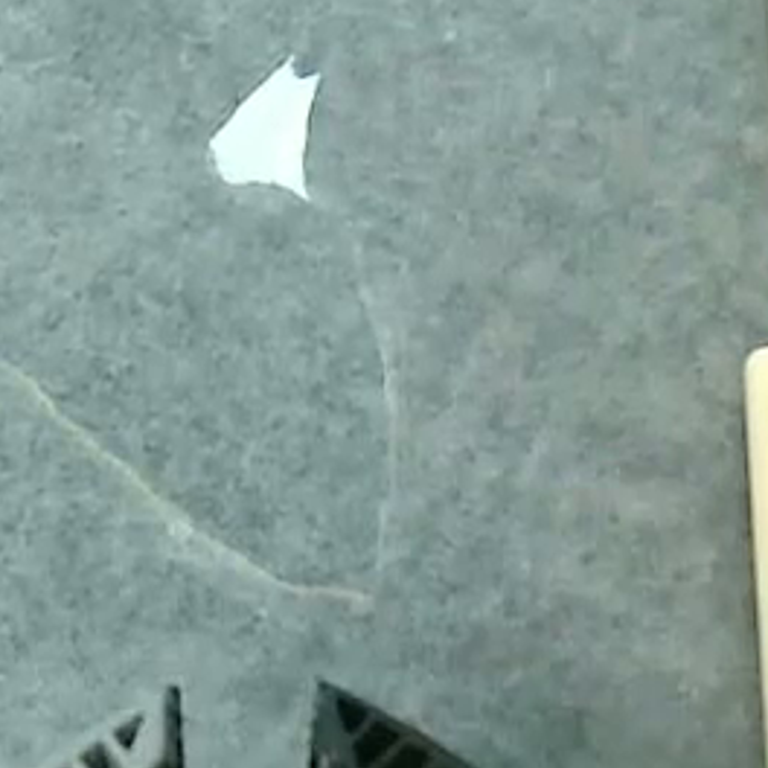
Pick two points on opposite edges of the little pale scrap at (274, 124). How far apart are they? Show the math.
Physical size ≈ 1.1 cm
Endpoints: (224, 120), (308, 128)
Size in pixels = √((308 - 224)² + (128 - 120)²) = 84 px
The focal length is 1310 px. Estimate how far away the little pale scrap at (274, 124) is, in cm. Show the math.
Depth = focal length · physical size / size in pixels = 1310 · 1.1 / 84 = 17.2 cm
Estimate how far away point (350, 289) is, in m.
0.17
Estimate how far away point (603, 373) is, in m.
0.17
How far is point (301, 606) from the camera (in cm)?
16.0
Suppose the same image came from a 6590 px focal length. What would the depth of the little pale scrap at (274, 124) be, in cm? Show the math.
Depth = focal length · physical size / size in pixels = 6590 · 1.1 / 84 = 86.3 cm
